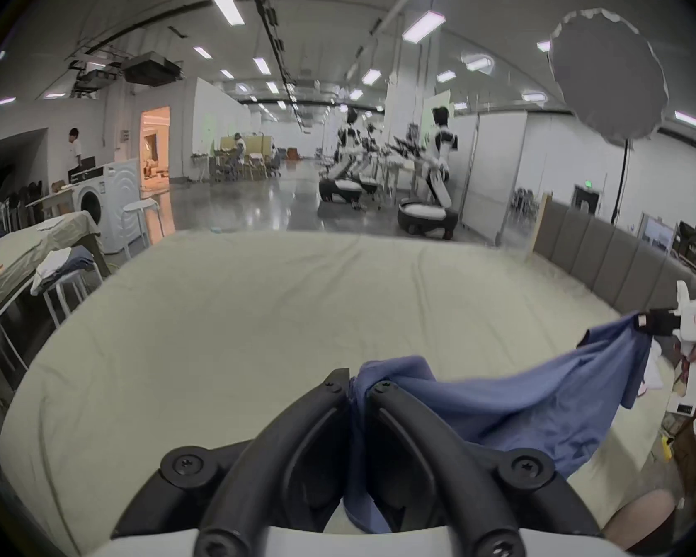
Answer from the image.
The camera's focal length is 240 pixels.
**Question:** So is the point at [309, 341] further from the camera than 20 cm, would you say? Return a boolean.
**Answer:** true

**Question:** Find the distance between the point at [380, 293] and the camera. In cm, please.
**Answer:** Around 58.3 cm.

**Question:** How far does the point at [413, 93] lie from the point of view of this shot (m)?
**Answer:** It's about 4.708 m away.

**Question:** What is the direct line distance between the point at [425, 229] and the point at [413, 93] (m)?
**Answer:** It's about 4.777 m.

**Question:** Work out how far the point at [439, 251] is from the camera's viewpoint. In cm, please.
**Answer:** 90.8 cm or so.

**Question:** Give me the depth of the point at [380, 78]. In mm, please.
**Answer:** Roughly 5590 mm from the viewpoint.

